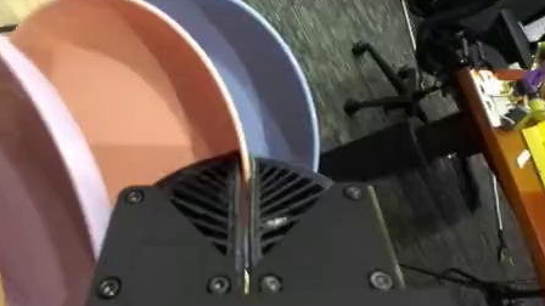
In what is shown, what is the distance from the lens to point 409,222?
7.272 ft

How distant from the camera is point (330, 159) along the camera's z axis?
159.1cm

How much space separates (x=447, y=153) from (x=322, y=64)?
37.18 inches

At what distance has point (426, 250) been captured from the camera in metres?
2.246

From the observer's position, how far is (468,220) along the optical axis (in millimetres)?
2656

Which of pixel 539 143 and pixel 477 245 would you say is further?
pixel 477 245

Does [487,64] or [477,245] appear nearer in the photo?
[487,64]

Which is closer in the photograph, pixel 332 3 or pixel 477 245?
pixel 332 3

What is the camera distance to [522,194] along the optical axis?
1128mm

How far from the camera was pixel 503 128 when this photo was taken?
1169 millimetres

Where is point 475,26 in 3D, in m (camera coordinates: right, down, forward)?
(0.830, -0.526, 1.868)

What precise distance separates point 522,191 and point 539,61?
329 millimetres

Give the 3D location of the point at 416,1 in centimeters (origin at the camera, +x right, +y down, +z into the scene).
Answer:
(98.7, -104.6, 308.6)

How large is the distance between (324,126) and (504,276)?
1.546 m

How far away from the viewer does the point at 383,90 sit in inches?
96.99

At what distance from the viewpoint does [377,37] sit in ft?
8.568

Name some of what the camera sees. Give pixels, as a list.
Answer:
- plate (151, 112)

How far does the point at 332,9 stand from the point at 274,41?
2.271 metres
